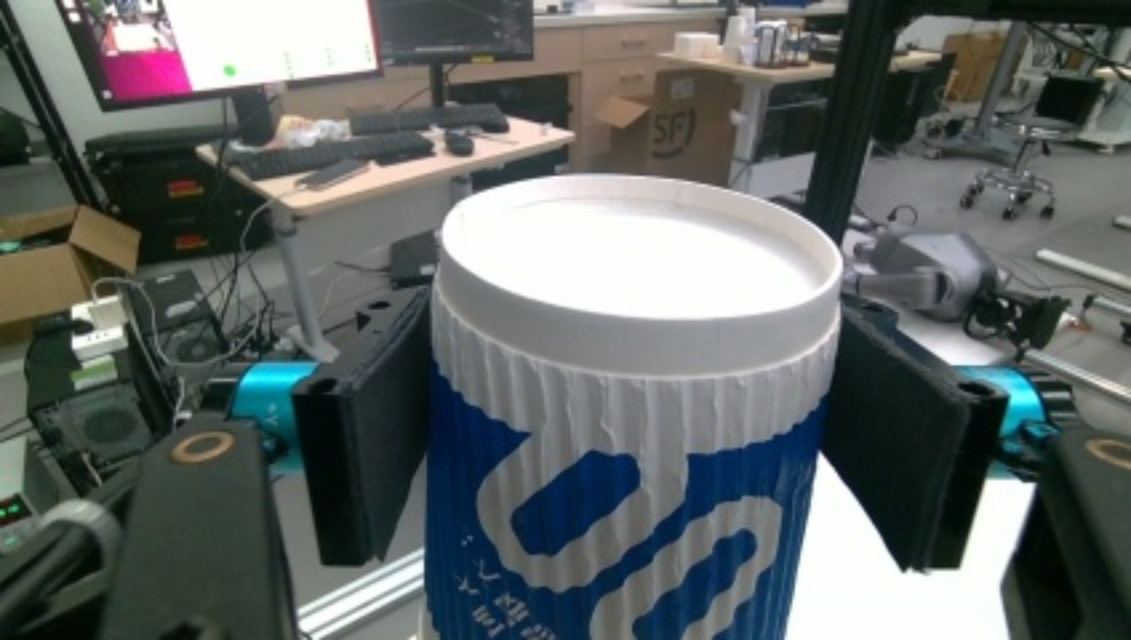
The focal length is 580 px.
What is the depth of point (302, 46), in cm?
135.1
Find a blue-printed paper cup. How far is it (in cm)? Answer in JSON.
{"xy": [638, 308], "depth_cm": 6.9}
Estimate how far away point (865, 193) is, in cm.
299.4
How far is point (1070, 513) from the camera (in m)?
0.058
